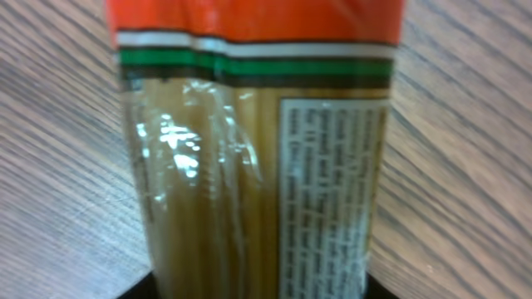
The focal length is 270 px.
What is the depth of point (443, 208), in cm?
10.6
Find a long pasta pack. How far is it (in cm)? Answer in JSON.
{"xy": [255, 75], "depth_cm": 8.8}
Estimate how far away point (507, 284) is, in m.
0.116
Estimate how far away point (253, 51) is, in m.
0.087
